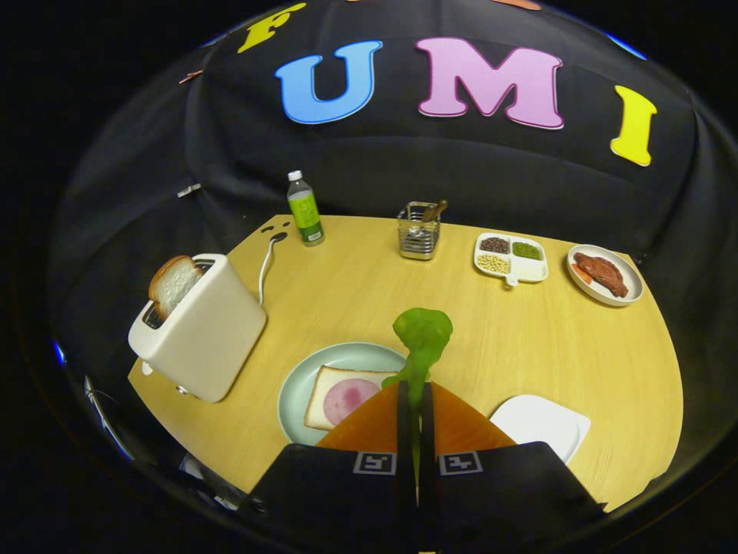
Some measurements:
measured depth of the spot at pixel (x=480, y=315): 38.4 centimeters.
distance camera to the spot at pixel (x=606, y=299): 31.3 centimeters.
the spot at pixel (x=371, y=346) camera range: 33.7 centimeters.
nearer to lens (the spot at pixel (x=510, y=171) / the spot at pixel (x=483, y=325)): The spot at pixel (x=483, y=325).
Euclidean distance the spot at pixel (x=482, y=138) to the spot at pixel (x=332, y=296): 55.1 centimeters.
